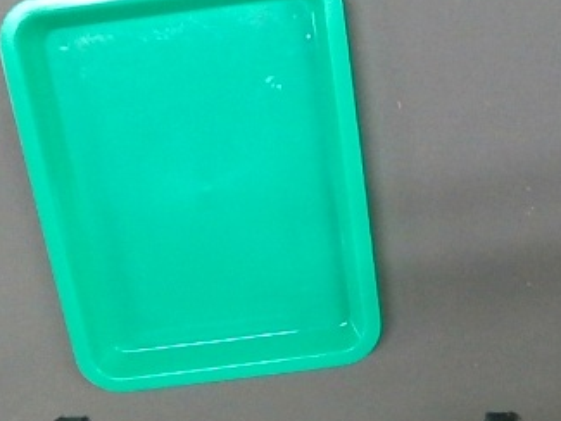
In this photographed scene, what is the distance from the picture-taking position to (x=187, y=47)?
54.0cm

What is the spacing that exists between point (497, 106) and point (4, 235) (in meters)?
0.431

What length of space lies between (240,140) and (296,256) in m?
0.110

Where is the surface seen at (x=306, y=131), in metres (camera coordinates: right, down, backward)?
(0.022, -0.065, -0.551)

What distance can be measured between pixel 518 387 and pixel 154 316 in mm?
337

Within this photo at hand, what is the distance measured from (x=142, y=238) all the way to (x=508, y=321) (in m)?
0.330

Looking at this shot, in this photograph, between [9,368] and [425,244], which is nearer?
[425,244]

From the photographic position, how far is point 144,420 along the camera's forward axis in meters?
0.630

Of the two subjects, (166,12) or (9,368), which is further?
(9,368)

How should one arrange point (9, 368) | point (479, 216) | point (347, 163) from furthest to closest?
point (9, 368) > point (479, 216) > point (347, 163)

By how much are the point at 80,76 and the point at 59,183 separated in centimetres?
8.8

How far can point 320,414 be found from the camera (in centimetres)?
61.8

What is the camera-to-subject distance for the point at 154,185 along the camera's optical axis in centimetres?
57.1

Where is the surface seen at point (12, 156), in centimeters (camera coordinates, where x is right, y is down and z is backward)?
(-22.1, -4.5, -57.3)

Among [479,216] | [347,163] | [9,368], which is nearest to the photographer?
[347,163]

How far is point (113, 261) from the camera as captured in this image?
59.0 centimetres

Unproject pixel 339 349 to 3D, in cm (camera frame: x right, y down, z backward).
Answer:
(5.1, 11.9, -57.3)

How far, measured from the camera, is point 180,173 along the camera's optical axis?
56.7cm

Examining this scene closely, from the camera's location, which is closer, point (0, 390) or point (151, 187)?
point (151, 187)

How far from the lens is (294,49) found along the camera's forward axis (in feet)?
1.754

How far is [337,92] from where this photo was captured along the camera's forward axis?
513 millimetres

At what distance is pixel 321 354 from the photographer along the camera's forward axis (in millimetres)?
574

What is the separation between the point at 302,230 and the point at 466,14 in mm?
222
